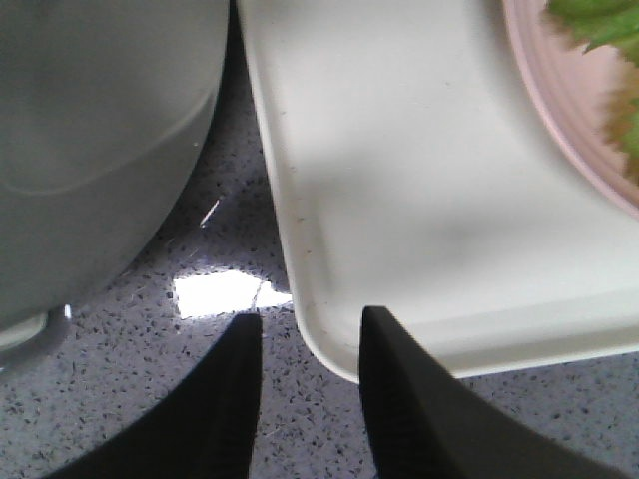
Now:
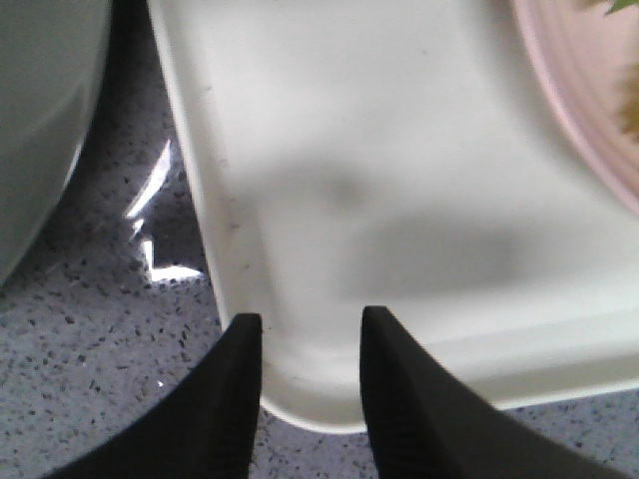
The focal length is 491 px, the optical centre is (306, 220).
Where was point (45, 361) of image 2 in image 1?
[148, 330]
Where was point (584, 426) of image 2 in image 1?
[589, 395]
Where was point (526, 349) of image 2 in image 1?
[538, 322]
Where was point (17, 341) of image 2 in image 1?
[127, 313]
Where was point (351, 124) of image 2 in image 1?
[391, 139]
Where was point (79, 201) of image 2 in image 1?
[182, 200]
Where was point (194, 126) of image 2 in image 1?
[272, 141]
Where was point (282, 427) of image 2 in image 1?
[334, 389]
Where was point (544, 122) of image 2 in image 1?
[543, 136]
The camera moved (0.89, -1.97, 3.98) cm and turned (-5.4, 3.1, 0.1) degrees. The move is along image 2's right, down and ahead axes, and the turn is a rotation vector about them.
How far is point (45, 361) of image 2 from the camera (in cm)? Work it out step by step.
Match in image 1: (148, 330)
Lens distortion: small
Without the rotation = (148, 330) rotated by (5.4, -3.1, -0.1) degrees = (121, 284)
Disparity in y = 284 − 361 = -77 px
Pixels from centre = 284 − 220 = 64 px
Depth = (focal length × move down − pixels from centre × move ahead) / disparity = (491 × (-1.97) − 64 × 3.98) / (-77) = (-967.27 − 254.72) / (-77) = -1221.99 / (-77) = 15.9 cm
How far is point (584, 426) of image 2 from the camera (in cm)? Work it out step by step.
Match in image 1: (589, 395)
Lens distortion: small
Without the rotation = (589, 395) rotated by (5.4, -3.1, -0.1) degrees = (548, 340)
Disparity in y = 340 − 426 = -86 px
Pixels from centre = 340 − 220 = 120 px
Depth = (focal length × move down − pixels from centre × move ahead) / disparity = (491 × (-1.97) − 120 × 3.98) / (-86) = (-967.27 − 477.6) / (-86) = -1444.87 / (-86) = 16.8 cm
